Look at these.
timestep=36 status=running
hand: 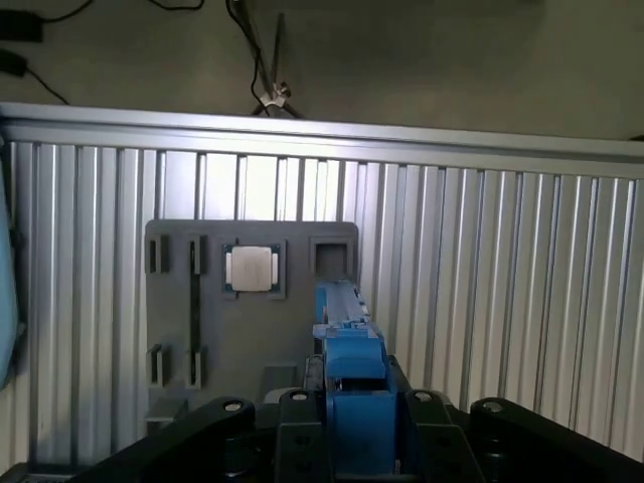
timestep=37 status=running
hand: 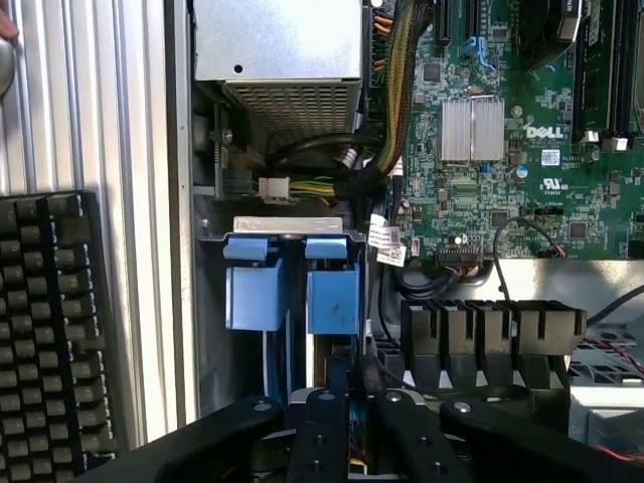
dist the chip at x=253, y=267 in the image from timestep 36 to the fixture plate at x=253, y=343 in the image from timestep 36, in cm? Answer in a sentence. The direct distance between the chip at x=253, y=267 in the image from timestep 36 and the fixture plate at x=253, y=343 in the image from timestep 36 works out to 7.8 centimeters.
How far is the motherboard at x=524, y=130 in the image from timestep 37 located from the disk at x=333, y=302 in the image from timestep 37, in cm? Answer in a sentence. Between the motherboard at x=524, y=130 in the image from timestep 37 and the disk at x=333, y=302 in the image from timestep 37, the distance is 21.8 centimeters.
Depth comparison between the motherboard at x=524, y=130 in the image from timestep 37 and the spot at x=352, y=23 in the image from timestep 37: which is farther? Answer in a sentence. Out of the motherboard at x=524, y=130 in the image from timestep 37 and the spot at x=352, y=23 in the image from timestep 37, the one further from the camera is the motherboard at x=524, y=130 in the image from timestep 37.
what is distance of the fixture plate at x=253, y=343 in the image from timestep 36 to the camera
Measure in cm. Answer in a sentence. Seen from the camera, the fixture plate at x=253, y=343 in the image from timestep 36 lies at a depth of 39.1 centimeters.
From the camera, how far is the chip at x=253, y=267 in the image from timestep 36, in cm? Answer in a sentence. Looking through the camera, the chip at x=253, y=267 in the image from timestep 36 is about 37.1 centimeters away.
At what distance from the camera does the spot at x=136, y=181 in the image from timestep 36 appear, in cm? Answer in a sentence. Along the camera's viewing axis, the spot at x=136, y=181 in the image from timestep 36 is 38.3 centimeters out.
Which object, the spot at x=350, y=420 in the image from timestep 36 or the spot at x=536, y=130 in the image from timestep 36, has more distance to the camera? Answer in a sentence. As for the spot at x=350, y=420 in the image from timestep 36 and the spot at x=536, y=130 in the image from timestep 36, the farther away is the spot at x=536, y=130 in the image from timestep 36.
